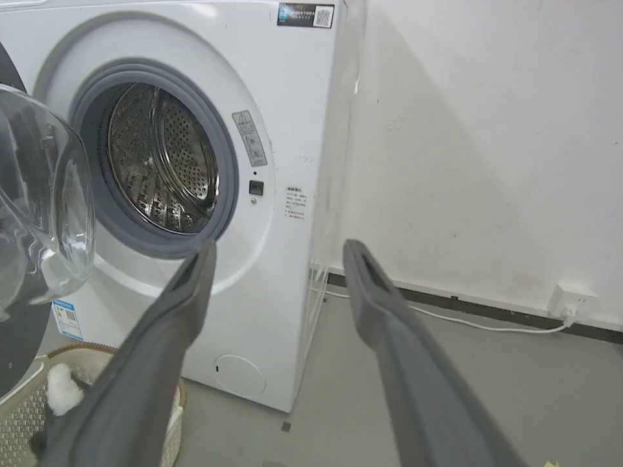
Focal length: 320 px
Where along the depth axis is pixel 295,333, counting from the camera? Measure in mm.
It's 551 mm away.
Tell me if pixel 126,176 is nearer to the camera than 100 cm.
yes
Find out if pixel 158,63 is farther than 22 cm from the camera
yes
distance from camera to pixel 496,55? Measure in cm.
The depth is 79.0 cm.
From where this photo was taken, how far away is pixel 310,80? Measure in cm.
Roughly 39.2 cm from the viewpoint.
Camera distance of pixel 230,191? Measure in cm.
Roughly 49.2 cm from the viewpoint.
